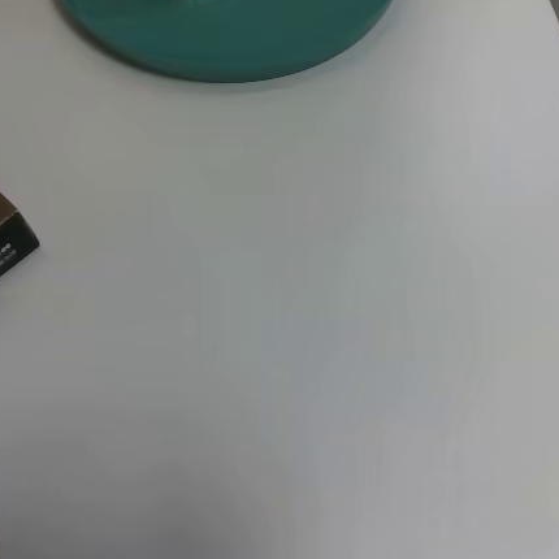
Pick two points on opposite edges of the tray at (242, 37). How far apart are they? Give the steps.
Physical span ≈ 16.9 cm
Edges: (63, 14), (382, 14)
Span in the image = 382 − 63 = 319 px
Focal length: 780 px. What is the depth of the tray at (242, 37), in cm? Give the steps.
Depth = focal length × physical span / span in the image = 780 × 16.9 / 319 = 41.3 cm
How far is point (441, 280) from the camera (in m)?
0.34
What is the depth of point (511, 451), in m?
0.30
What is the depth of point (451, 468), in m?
0.30
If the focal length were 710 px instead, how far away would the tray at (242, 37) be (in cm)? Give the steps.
Depth = focal length × physical span / span in the image = 710 × 16.9 / 319 = 37.6 cm
